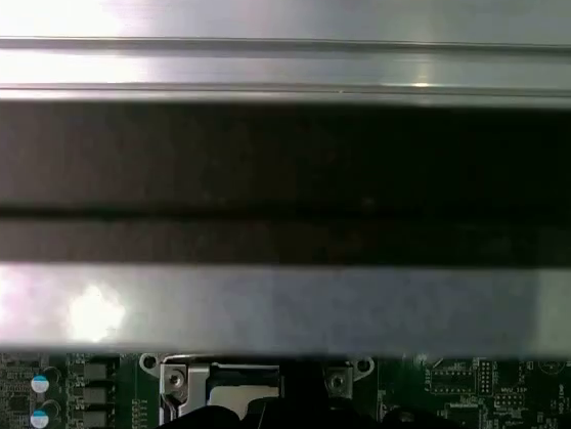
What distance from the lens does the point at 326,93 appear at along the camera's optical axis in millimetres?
203

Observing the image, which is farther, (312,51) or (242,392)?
(312,51)

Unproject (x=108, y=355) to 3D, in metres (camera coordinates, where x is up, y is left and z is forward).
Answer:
(-0.062, 0.078, 0.175)

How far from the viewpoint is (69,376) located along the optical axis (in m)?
0.17

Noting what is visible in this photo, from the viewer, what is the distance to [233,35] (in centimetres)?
20.4

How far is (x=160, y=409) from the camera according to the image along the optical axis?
0.571 ft

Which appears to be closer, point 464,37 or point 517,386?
point 517,386

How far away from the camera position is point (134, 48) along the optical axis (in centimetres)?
20.3

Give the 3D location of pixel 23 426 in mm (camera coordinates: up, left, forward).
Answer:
(-94, 116, 175)

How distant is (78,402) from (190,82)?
0.16 meters

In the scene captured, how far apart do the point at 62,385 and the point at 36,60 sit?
15.7 cm

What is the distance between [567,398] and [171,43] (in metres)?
0.25

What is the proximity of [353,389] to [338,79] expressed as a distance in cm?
14.7

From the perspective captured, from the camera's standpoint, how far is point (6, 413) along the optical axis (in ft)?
0.57

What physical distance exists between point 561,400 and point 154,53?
25.2 cm

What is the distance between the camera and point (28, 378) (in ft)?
0.57

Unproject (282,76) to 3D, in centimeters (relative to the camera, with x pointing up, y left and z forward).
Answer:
(6.9, 0.1, 20.3)

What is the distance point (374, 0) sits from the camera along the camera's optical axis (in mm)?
206

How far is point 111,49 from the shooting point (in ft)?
0.66

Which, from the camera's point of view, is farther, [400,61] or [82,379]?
[400,61]

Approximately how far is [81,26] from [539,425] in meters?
0.29
